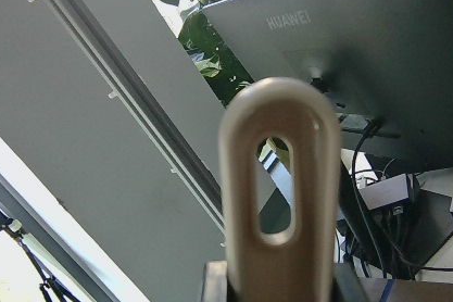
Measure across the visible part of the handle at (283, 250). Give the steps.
Physical size ≈ 2.9 cm
Endpoints: (226, 250), (332, 250)
Apparent size = 332 − 226 = 106 px
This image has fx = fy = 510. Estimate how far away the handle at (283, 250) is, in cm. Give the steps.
Distance = focal length × physical size / apparent size = 510 × 2.9 / 106 = 14.0 cm
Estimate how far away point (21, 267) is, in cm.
195.2
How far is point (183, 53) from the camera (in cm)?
213.7
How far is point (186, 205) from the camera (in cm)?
209.8
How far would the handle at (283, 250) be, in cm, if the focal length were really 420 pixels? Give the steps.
Distance = focal length × physical size / apparent size = 420 × 2.9 / 106 = 11.5 cm
